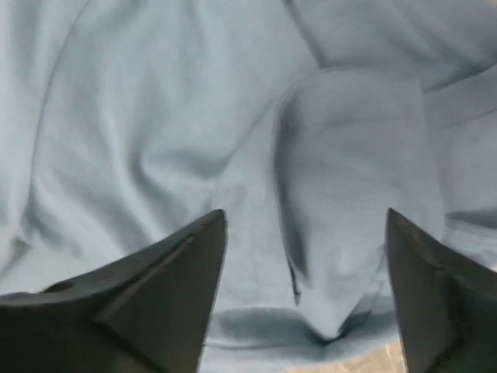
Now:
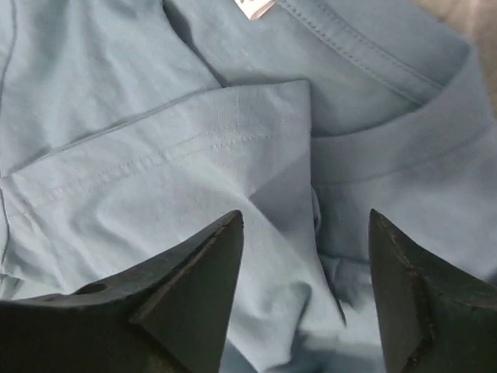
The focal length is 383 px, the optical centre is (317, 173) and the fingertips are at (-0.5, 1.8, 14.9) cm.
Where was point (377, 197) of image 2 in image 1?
[435, 148]
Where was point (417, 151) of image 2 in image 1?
[471, 109]
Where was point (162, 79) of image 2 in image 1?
[252, 36]
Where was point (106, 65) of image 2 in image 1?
[195, 18]
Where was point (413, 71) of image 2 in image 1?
[474, 46]
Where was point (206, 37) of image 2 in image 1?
out of view
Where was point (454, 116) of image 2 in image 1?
out of view
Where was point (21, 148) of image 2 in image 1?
[74, 100]
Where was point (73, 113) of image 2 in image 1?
[146, 65]
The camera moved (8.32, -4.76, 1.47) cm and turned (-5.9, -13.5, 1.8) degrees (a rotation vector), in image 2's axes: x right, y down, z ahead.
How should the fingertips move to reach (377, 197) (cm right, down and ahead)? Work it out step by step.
Match in image 1: (435, 148)
Lens distortion: small
With the camera's turn undone = (435, 148) rotated by (5.9, 13.5, -1.8) degrees = (545, 97)
Disparity in x = 545 - 377 = 168 px
Pixels from centre = 545 - 317 = 228 px
Depth = (focal length * move right - pixels from centre * move ahead) / disparity = (383 * 8.32 - 228 * 1.47) / 168 = (3186.56 - 335.16) / 168 = 2851.4 / 168 = 17.0 cm
Right of the camera = (x - centre x) * depth / focal length = (377 - 317) * 17.0 / 383 = 2.7 cm
Down from the camera = (y - centre y) * depth / focal length = (197 - 173) * 17.0 / 383 = 1.1 cm
From the fingertips = (right, down, depth) - fingertips = (2.7, 1.1, 17.0) - (-0.5, 1.8, 14.9) = (3.2, -0.7, 2.1) cm
Between the fingers? no
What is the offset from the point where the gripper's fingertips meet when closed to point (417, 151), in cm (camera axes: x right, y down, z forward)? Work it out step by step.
Match in image 1: (471, 109)
Lens distortion: small
With the camera's turn undone = (471, 109) rotated by (5.9, 13.5, -1.8) degrees = (592, 48)
Disparity in x = 592 - 417 = 175 px
Pixels from centre = 592 - 317 = 275 px
Depth = (focal length * move right - pixels from centre * move ahead) / disparity = (383 * 8.32 - 275 * 1.47) / 175 = (3186.56 - 404.25) / 175 = 2782.31 / 175 = 15.9 cm
Right of the camera = (x - centre x) * depth / focal length = (417 - 317) * 15.9 / 383 = 4.2 cm
Down from the camera = (y - centre y) * depth / focal length = (151 - 173) * 15.9 / 383 = -0.9 cm
From the fingertips = (right, down, depth) - fingertips = (4.2, -0.9, 15.9) - (-0.5, 1.8, 14.9) = (4.7, -2.7, 1.0) cm
Between the fingers? no
